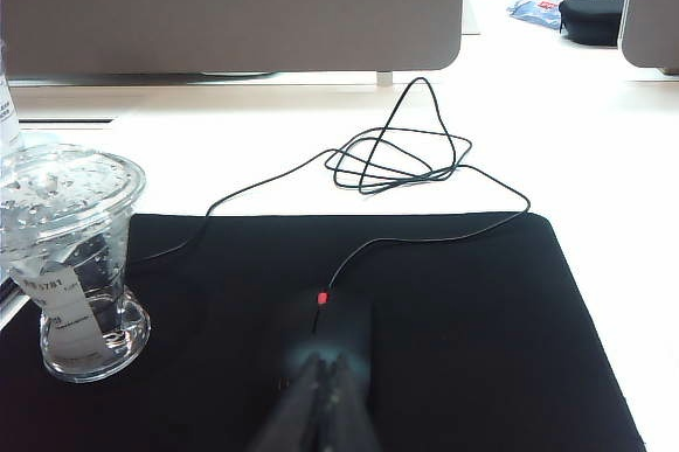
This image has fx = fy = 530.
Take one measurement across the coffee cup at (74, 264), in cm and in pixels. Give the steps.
Real span ≈ 13.0 cm
Edge pixels: (70, 144), (78, 383)
Span in pixels = √((78 - 70)² + (383 - 144)²) = 239 px
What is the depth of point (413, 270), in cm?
36.5
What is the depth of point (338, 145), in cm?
55.9
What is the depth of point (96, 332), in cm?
27.5
